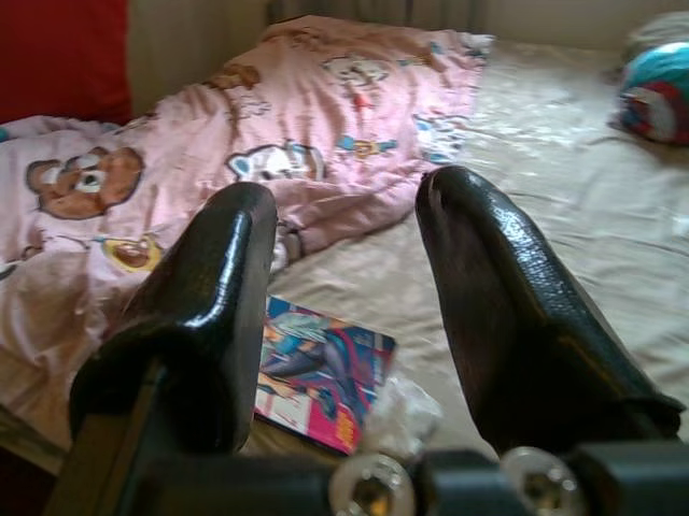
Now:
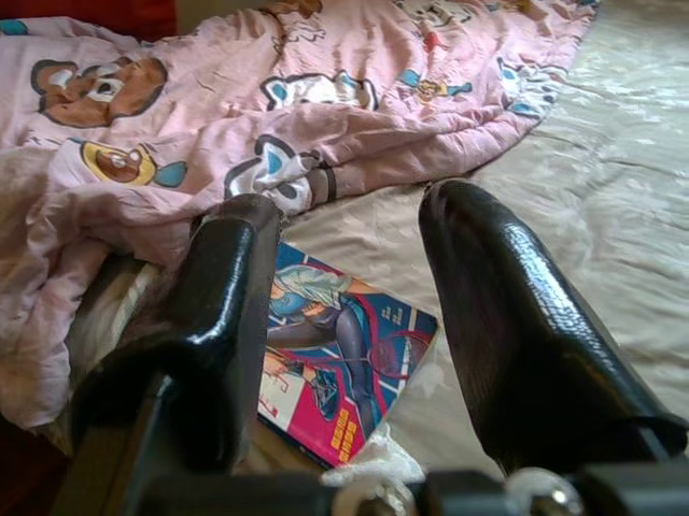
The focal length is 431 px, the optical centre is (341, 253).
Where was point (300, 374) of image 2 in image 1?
[306, 394]
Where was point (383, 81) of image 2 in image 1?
[325, 145]
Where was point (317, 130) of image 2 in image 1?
[283, 203]
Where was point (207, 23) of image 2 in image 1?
[163, 104]
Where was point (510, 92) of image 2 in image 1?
[426, 144]
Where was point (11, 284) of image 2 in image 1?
[75, 363]
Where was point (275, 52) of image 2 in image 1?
[229, 126]
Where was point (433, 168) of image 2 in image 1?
[376, 219]
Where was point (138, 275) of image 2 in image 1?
hidden
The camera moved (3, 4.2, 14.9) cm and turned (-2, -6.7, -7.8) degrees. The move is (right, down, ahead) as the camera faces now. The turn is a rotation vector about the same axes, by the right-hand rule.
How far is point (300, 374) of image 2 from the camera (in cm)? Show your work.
Match in image 1: (306, 394)
Lens distortion: small
Corrected for the turn = (306, 394) rotated by (2, 6.7, 7.8) degrees = (339, 374)
Parallax in x = 339 - 300 = 39 px
Pixels from centre = 339 - 341 = -2 px
Depth = (focal length · move right - pixels from centre · move ahead) / parallax = (431 · 3 - (-2) · 14.9) / 39 = (1293 - (-29.8)) / 39 = 1322.8 / 39 = 33.9 cm
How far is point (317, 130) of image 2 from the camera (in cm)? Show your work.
Match in image 1: (283, 203)
Lens distortion: small
Corrected for the turn = (283, 203) rotated by (2, 6.7, 7.8) degrees = (342, 184)
Parallax in y = 184 - 130 = 54 px
Pixels from centre = 184 - 253 = -69 px
Depth = (focal length · move down - pixels from centre · move ahead) / parallax = (431 · 4.2 - (-69) · 14.9) / 54 = (1810.2 - (-1028.1)) / 54 = 2838.3 / 54 = 52.6 cm
